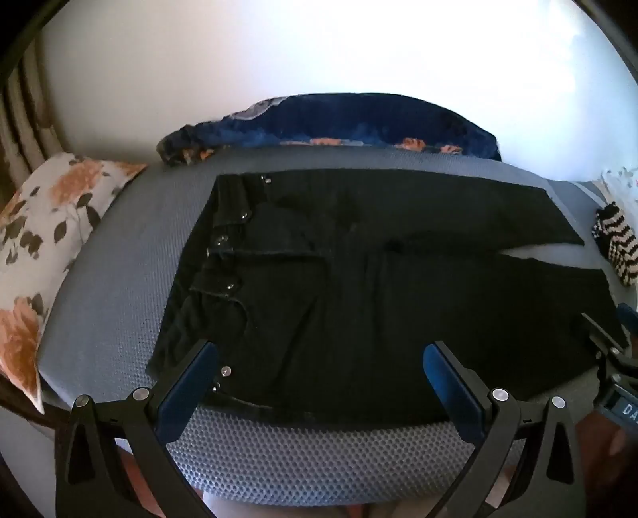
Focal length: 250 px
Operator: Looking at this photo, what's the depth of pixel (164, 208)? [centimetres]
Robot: Around 39.0 centimetres.
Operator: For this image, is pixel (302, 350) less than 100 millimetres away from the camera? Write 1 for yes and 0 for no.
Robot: 0
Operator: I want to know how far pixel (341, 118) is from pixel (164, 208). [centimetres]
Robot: Around 38.5 centimetres.
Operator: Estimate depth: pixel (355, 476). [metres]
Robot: Around 0.147 metres.
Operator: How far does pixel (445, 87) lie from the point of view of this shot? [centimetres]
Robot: Around 39.6 centimetres.
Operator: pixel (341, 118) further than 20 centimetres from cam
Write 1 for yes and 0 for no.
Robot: 1
